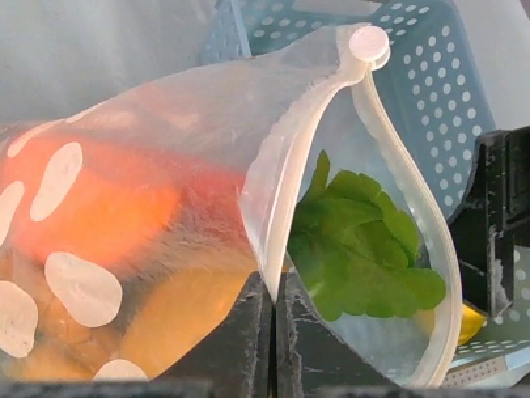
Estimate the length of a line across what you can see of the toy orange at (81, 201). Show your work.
Real span ≈ 4.0 cm
Edge pixels: (70, 251), (96, 142)
Span in pixels = √((96 - 70)² + (251 - 142)²) = 112 px
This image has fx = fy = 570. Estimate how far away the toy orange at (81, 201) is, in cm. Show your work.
Distance from the camera = focal length · real span / span in pixels = 570 · 4.0 / 112 = 20.4 cm
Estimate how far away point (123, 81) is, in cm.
39.4
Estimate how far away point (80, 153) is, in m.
0.207
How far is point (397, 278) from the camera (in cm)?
26.8
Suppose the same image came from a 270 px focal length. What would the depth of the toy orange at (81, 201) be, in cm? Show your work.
Distance from the camera = focal length · real span / span in pixels = 270 · 4.0 / 112 = 9.6 cm
